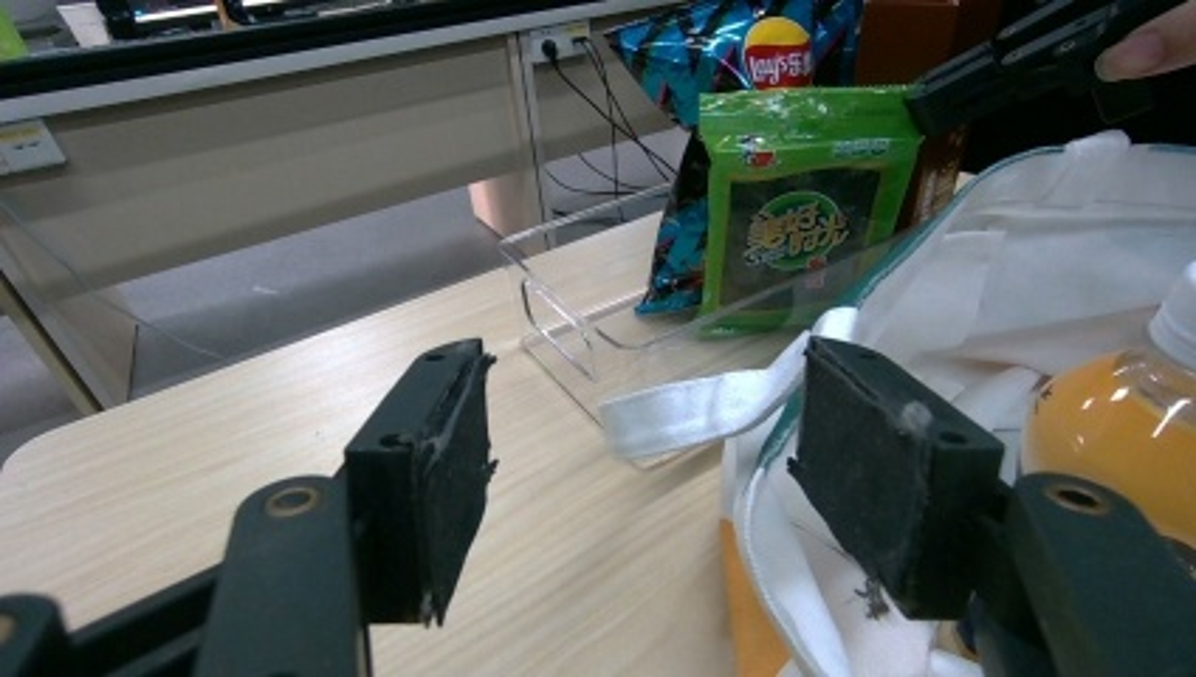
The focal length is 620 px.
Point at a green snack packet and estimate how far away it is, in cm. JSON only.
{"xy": [810, 148], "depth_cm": 30.9}
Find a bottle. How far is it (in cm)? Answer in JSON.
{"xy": [1109, 424], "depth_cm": 14.7}
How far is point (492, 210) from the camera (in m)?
2.035
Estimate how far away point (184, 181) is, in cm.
127.7
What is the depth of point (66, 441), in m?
0.381
